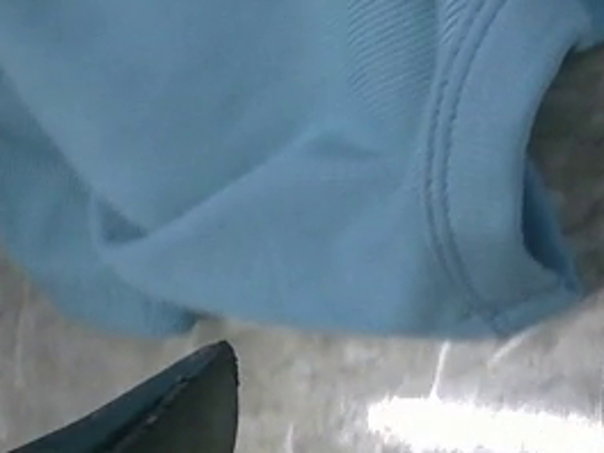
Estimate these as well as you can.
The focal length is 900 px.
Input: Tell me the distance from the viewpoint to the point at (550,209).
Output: 0.183 meters
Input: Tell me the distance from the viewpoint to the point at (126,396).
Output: 0.124 meters
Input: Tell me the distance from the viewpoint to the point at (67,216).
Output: 0.262 meters
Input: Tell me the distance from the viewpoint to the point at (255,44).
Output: 0.221 meters
